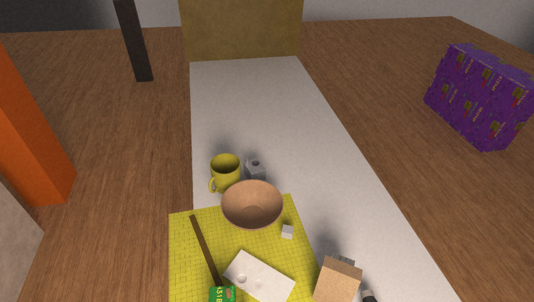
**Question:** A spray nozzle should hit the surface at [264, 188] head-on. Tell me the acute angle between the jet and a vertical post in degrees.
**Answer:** 57 deg

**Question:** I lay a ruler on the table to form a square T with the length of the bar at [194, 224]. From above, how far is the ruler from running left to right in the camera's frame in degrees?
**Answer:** 30 deg

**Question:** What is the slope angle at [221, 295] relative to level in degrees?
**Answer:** 0 deg

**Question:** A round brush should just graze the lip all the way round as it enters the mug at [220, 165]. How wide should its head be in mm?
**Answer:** 88 millimetres

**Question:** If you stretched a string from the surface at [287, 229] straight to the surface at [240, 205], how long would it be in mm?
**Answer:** 165 millimetres

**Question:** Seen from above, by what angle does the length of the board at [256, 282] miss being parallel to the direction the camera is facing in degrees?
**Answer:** 60 deg

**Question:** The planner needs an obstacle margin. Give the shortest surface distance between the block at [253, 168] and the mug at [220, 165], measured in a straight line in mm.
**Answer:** 26 millimetres

